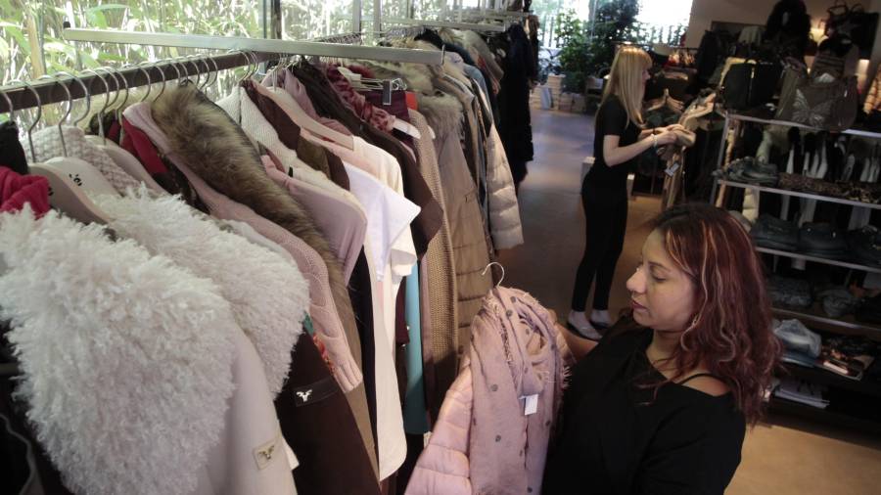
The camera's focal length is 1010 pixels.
### How far away from the viewer does the black handbag at pixel column 750, row 84 sit? Report lengths in meters.
4.90

### Which has the lower depth value, pixel column 160, row 9 or the pair of shoes on shelf at pixel column 822, row 241?
pixel column 160, row 9

### Tell me how far into the scene the handbag at pixel column 820, row 103 sits, measured from the camera. Report lengths in meters.
4.40

### Give me the range from the camera to pixel column 104, row 346. Report lengths in meters.
2.03

